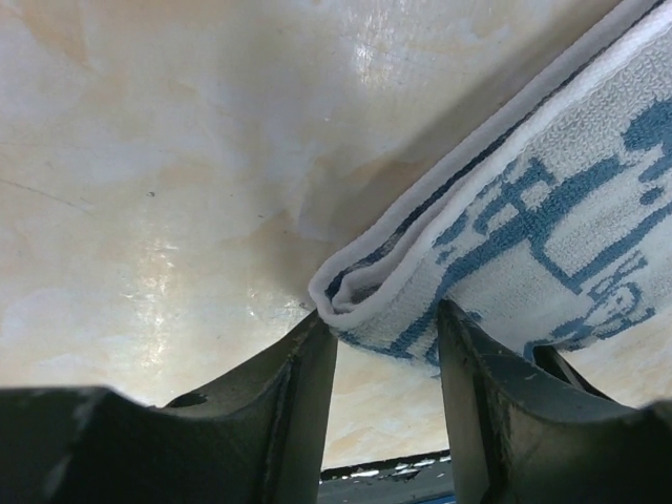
front-most of the spot at pixel x=651, y=36, the spot at pixel x=662, y=221: spot at pixel x=651, y=36
front-most of the spot at pixel x=182, y=302, the spot at pixel x=11, y=143: spot at pixel x=11, y=143
front-most of the spot at pixel x=574, y=389, the spot at pixel x=467, y=22: spot at pixel x=574, y=389
Distance (the spot at pixel x=651, y=36, the spot at pixel x=516, y=32) (inches): 1.2
lens-to-spot at pixel x=516, y=32 distance (inches): 3.9
Euclidean the spot at pixel x=11, y=143–the spot at pixel x=574, y=389 (inches): 4.5
spatial distance the spot at pixel x=662, y=221 to the spot at pixel x=467, y=22 (inches): 3.7
